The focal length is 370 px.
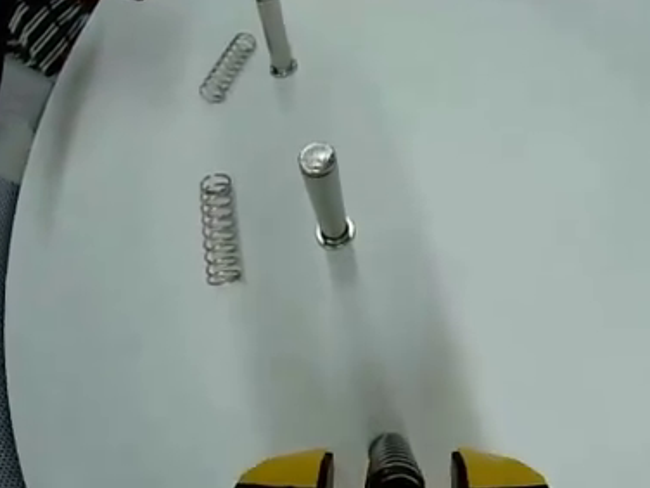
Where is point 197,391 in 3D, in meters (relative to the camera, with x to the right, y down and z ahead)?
(-0.057, 0.061, 0.143)

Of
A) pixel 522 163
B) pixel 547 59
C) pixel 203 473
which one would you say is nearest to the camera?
pixel 203 473

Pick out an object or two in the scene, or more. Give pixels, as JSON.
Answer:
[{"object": "upright ribbed cylinder", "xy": [395, 473]}]

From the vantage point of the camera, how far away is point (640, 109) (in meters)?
0.175

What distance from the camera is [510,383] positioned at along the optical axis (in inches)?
4.98

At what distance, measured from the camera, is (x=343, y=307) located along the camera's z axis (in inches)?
5.83

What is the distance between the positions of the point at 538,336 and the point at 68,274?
24.8cm

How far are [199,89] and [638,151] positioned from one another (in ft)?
0.916

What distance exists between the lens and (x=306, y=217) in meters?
0.166

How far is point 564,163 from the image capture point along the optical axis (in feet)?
0.533

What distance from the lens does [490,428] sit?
0.397 ft

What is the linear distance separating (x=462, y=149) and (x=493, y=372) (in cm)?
10.8

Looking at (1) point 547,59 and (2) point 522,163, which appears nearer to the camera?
(2) point 522,163

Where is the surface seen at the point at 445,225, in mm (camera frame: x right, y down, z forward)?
(53, -9, 156)

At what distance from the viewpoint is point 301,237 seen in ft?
0.533

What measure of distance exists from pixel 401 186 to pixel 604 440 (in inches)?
5.99

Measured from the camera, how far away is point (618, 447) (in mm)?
106

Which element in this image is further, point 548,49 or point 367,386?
point 548,49
